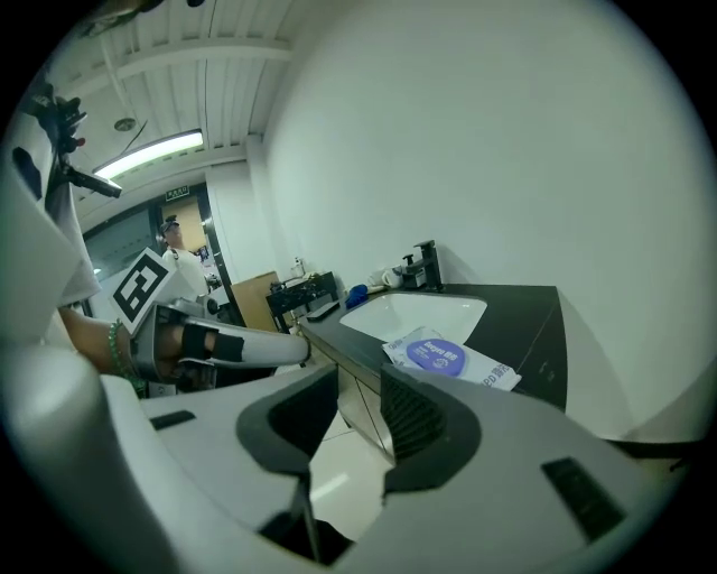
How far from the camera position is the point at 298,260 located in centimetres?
166.3

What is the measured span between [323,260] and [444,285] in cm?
95.2

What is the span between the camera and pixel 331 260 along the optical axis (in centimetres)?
122.7

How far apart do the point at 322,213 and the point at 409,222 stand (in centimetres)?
71.1

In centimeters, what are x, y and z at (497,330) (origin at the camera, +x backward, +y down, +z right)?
(-28.5, 9.4, 28.9)

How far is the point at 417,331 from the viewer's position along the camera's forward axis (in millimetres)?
339

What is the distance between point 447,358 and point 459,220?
47.0cm

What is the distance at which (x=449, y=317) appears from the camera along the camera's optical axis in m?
0.525

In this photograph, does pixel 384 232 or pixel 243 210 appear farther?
pixel 243 210

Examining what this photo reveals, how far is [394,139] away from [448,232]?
43.2 centimetres

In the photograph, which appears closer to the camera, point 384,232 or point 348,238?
point 384,232

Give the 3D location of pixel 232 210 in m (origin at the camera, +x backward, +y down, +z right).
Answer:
(-1.835, -0.994, -1.670)

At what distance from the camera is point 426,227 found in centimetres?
60.2

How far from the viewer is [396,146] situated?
1.826 ft

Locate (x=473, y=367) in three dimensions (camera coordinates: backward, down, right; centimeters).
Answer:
(-19.5, 11.5, 16.0)

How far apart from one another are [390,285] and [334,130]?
3.041 feet

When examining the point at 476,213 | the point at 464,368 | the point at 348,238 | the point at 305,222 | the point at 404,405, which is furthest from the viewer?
the point at 305,222

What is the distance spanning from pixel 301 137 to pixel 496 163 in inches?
52.04

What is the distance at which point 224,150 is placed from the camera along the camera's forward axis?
1.614 m

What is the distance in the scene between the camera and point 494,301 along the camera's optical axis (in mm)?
393

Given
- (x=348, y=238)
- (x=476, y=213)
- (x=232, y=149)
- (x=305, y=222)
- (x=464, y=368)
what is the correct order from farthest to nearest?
1. (x=232, y=149)
2. (x=305, y=222)
3. (x=348, y=238)
4. (x=476, y=213)
5. (x=464, y=368)

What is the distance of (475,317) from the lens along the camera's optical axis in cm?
37.1

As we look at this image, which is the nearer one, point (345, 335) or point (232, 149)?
point (345, 335)
